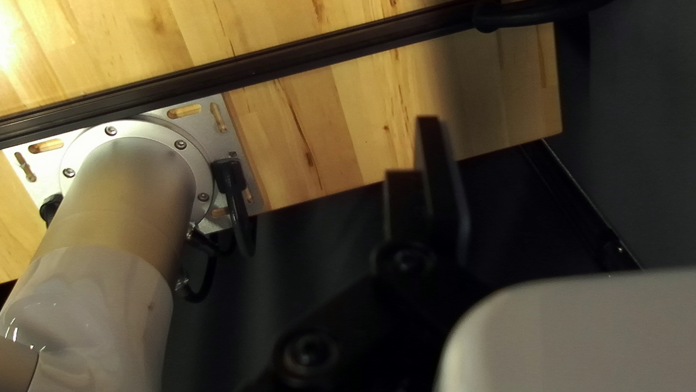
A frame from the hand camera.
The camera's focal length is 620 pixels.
nearer to lens (point column 216, row 228 / point column 454, row 377) = point column 454, row 377
point column 351, row 20 depth value (cm) = 49.3
point-to-point distance point column 214, row 262–point column 454, row 377 (cm) = 57.8
camera depth of point column 96, row 162 (cm) = 48.0
sensor-to-point column 214, row 262 distance (cm) = 63.0
distance from point column 216, row 228 to point column 96, row 162 (cm) = 13.5
